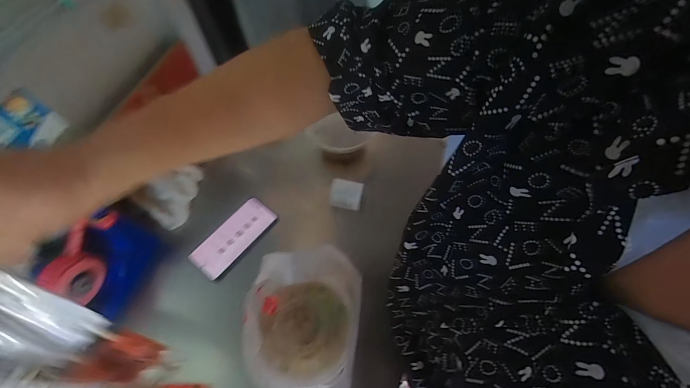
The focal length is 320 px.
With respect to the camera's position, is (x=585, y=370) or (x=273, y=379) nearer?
(x=585, y=370)

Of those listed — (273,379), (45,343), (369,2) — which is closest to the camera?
(45,343)

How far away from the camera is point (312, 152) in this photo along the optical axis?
672 millimetres

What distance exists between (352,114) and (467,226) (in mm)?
146

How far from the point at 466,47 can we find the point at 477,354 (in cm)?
23.5

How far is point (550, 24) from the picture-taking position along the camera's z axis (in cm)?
16.2

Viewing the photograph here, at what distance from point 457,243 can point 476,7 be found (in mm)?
180

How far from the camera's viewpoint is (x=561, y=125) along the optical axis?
180 millimetres

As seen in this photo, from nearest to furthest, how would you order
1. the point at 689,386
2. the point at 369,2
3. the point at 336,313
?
1. the point at 689,386
2. the point at 336,313
3. the point at 369,2

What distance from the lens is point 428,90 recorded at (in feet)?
0.789

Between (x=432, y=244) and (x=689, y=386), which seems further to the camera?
(x=432, y=244)

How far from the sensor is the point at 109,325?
0.231 meters

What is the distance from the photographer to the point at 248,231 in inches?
22.80

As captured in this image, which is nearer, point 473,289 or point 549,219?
point 549,219

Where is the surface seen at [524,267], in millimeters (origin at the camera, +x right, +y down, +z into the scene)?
(130, 53, 230)

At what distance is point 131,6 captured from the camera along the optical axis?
0.555 meters

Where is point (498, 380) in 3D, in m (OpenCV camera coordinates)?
(0.115, 0.140, 0.237)

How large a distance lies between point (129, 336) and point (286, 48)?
0.257 meters

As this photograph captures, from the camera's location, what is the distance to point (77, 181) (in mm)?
173

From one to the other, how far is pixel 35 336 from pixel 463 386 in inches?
12.20

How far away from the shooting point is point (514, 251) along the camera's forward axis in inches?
9.23

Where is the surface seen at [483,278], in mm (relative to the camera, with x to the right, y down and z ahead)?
(116, 70, 263)

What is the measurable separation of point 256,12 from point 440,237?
59.02 inches
